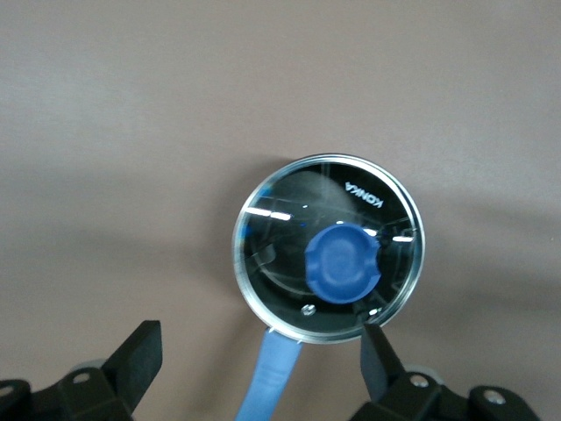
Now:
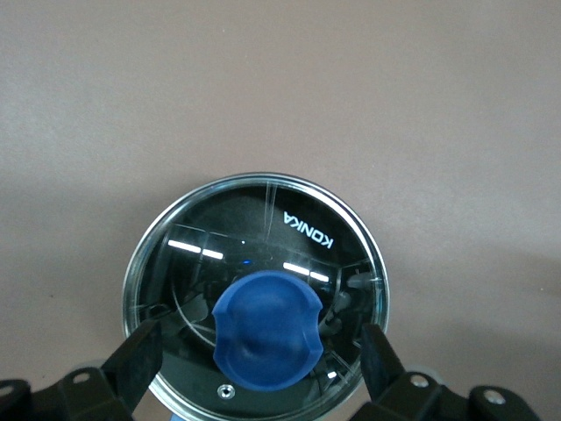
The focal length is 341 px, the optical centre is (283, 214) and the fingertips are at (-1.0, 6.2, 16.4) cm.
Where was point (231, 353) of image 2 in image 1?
[317, 278]
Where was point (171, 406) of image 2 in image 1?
[267, 321]
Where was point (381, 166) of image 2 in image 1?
[414, 141]
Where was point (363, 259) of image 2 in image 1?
[404, 216]
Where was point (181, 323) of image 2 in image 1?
[255, 264]
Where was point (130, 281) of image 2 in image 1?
[236, 237]
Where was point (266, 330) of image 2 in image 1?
[341, 263]
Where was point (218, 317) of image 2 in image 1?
[309, 255]
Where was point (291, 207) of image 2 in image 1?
[351, 178]
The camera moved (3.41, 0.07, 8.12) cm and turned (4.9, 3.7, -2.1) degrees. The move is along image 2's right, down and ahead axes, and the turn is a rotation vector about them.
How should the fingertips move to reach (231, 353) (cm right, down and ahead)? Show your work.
In image 1: (317, 278)
Lens distortion: small
Corrected for the turn = (317, 278) rotated by (-4.9, -3.7, 2.1) degrees = (292, 309)
Disparity in x = 292 - 231 = 61 px
Pixels from centre = 292 - 283 = 9 px
Depth = (focal length * move right - pixels from centre * move ahead) / disparity = (341 * 3.41 - 9 * 8.12) / 61 = (1162.81 - 73.08) / 61 = 1089.73 / 61 = 17.9 cm
Right of the camera = (x - centre x) * depth / focal length = (231 - 283) * 17.9 / 341 = -2.7 cm
Down from the camera = (y - centre y) * depth / focal length = (353 - 214) * 17.9 / 341 = 7.3 cm
From the fingertips = (right, down, depth) - fingertips = (-2.7, 7.3, 17.9) - (-1.0, 6.2, 16.4) = (-1.7, 1.1, 1.5) cm
Between the fingers? maybe
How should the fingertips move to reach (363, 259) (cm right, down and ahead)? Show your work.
In image 1: (404, 216)
Lens distortion: small
Corrected for the turn = (404, 216) rotated by (-4.9, -3.7, 2.1) degrees = (380, 249)
Disparity in x = 380 - 363 = 17 px
Pixels from centre = 380 - 283 = 97 px
Depth = (focal length * move right - pixels from centre * move ahead) / disparity = (341 * 3.41 - 97 * 8.12) / 17 = (1162.81 - 787.64) / 17 = 375.17 / 17 = 22.1 cm
Right of the camera = (x - centre x) * depth / focal length = (363 - 283) * 22.1 / 341 = 5.2 cm
Down from the camera = (y - centre y) * depth / focal length = (259 - 214) * 22.1 / 341 = 2.9 cm
From the fingertips = (right, down, depth) - fingertips = (5.2, 2.9, 22.1) - (-1.0, 6.2, 16.4) = (6.2, -3.3, 5.7) cm
Between the fingers? no
